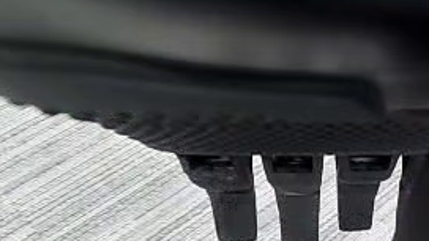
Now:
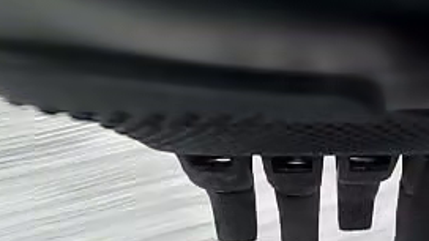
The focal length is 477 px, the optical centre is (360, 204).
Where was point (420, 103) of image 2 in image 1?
on the gripper
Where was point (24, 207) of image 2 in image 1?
out of view
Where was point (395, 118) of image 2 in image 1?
on the gripper
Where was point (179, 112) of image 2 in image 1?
on the gripper
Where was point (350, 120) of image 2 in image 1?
on the gripper
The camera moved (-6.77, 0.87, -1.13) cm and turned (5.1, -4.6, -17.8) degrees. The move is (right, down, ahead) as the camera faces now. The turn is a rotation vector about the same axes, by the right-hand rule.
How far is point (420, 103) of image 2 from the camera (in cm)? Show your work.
In image 1: it moves with the camera, so can't triangulate
Estimated depth ≈ 6.2 cm
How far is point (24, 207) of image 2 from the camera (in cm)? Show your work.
In image 1: out of view, so can't triangulate
Estimated depth ≈ 59.4 cm
